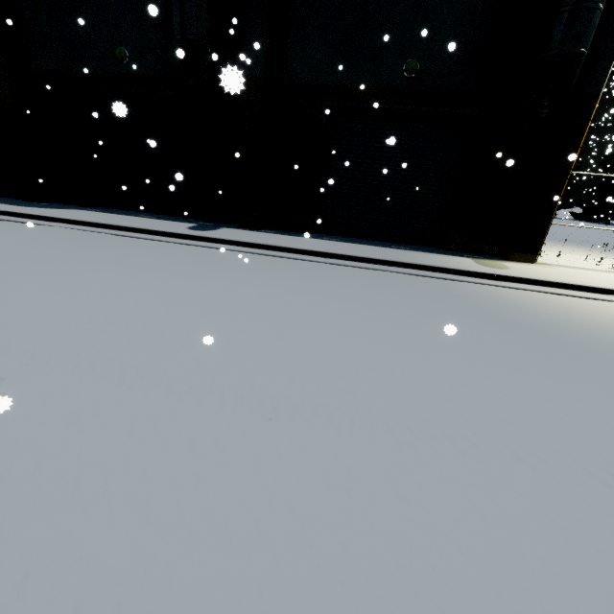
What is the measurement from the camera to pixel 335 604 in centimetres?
192

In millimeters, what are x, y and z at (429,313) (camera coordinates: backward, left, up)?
(-6434, -2563, -131)

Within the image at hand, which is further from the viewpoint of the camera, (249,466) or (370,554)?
(249,466)

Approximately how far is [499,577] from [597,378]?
403 centimetres

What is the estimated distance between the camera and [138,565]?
2010 mm

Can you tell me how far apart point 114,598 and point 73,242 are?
32.7ft

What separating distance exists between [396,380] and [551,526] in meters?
1.98

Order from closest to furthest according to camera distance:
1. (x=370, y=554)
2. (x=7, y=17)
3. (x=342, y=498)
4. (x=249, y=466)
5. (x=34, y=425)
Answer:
1. (x=370, y=554)
2. (x=342, y=498)
3. (x=249, y=466)
4. (x=34, y=425)
5. (x=7, y=17)

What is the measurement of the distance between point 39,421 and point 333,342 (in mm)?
3649

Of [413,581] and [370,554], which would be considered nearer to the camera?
[413,581]

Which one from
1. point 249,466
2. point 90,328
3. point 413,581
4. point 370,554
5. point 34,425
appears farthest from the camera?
point 90,328

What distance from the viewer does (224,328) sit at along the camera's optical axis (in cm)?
505

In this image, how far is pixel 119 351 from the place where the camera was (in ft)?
13.8

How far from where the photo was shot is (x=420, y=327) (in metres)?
5.75

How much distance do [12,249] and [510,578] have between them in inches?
443

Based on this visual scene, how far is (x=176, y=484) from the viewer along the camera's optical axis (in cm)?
253

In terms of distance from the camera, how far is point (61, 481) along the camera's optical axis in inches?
97.9

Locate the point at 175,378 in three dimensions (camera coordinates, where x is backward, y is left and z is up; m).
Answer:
(-3.78, 1.62, -0.88)

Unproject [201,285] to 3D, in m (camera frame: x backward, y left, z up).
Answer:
(-6.76, 2.31, 0.48)

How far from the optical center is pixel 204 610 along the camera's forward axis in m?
1.83

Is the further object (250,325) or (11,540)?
(250,325)

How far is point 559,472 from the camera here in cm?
299

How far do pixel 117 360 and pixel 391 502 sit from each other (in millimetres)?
3632
